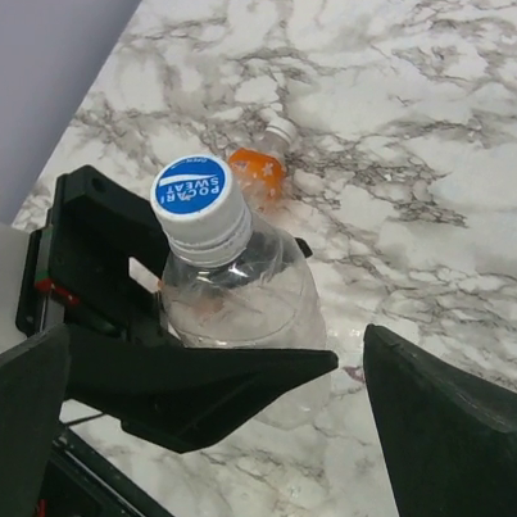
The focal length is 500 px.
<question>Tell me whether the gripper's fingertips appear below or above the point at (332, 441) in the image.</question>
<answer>Above</answer>
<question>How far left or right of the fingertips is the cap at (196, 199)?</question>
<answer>Left by 0.6 centimetres</answer>
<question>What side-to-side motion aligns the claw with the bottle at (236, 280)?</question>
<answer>Right by 0.7 centimetres</answer>
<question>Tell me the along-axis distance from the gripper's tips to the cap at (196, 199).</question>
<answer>Around 4.2 centimetres</answer>
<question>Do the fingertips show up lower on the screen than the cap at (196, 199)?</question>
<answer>Yes</answer>
